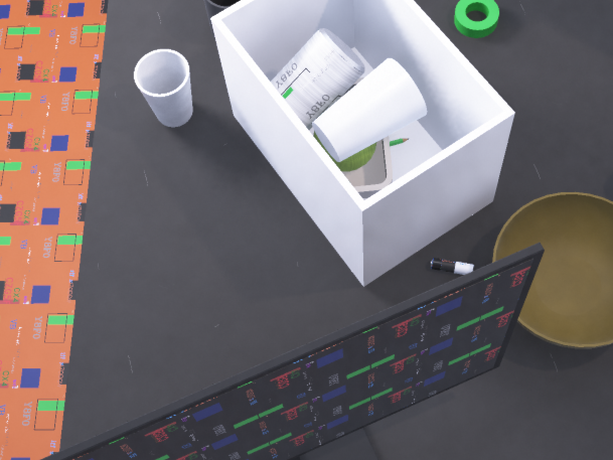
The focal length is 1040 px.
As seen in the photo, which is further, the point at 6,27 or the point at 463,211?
the point at 6,27

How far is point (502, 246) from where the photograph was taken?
49.18 inches

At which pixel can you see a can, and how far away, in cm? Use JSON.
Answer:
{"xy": [318, 75], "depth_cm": 120.8}

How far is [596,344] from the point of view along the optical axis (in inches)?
46.11

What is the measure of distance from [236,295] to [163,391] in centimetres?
14.6

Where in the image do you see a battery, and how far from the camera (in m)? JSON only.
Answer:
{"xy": [451, 266], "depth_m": 1.272}

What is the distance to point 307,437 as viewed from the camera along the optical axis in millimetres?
1059

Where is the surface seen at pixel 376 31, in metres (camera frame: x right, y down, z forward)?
(0.089, -0.251, 1.316)

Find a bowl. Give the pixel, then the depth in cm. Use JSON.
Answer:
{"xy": [584, 269], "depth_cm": 127.1}

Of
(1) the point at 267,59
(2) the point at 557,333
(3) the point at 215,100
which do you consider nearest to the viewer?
(2) the point at 557,333

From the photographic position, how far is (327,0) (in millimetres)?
1291

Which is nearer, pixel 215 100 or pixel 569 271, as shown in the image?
pixel 569 271

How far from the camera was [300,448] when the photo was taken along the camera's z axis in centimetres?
108.8

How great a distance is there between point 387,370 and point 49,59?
185.2 centimetres

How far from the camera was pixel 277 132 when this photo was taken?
1.221m

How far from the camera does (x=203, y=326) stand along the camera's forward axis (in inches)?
50.09

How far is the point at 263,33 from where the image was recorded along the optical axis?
126.4cm

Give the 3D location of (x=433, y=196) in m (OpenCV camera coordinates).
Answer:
(0.143, -0.037, 1.175)

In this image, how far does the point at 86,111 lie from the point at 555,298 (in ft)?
5.094

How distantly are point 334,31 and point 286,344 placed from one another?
0.415 m
